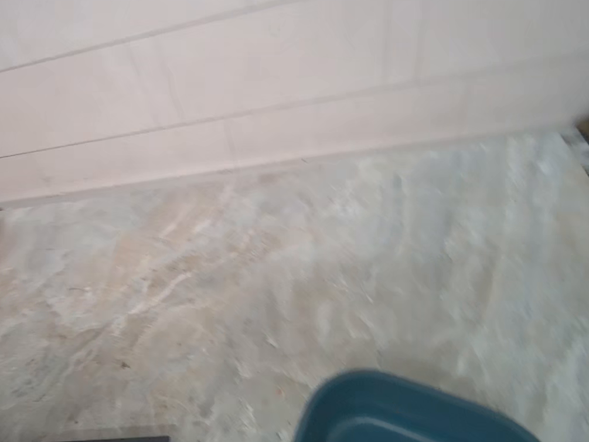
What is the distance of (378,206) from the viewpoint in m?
0.513

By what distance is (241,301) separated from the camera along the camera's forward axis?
0.442m

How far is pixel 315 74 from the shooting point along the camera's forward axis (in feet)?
1.737

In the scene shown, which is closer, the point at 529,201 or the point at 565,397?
the point at 565,397

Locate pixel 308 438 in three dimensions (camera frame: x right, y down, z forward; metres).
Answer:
(0.009, 0.158, 0.302)

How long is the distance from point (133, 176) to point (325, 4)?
0.370 metres

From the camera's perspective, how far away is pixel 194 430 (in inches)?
13.97

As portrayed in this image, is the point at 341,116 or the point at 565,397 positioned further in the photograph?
the point at 341,116

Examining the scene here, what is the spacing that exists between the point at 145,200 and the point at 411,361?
0.417 meters

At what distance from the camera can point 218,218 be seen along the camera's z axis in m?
0.533

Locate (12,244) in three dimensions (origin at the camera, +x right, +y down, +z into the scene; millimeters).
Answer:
(-446, 33, 550)

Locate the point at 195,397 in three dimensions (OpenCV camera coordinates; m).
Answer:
(-0.102, 0.167, 0.376)

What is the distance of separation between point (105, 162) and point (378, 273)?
0.449m

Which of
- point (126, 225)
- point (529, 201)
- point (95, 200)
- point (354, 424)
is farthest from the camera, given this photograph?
point (95, 200)

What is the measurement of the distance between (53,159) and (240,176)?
31.4cm

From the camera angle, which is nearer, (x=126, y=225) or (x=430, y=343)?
(x=430, y=343)

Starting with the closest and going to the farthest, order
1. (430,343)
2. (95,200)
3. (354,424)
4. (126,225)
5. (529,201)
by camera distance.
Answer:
1. (354,424)
2. (430,343)
3. (529,201)
4. (126,225)
5. (95,200)

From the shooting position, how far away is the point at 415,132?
0.594m

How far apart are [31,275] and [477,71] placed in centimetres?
63.9

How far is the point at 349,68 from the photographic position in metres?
0.528

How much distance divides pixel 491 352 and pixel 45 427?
0.445 m

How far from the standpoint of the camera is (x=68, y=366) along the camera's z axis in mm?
407

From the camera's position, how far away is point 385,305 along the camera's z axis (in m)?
0.425
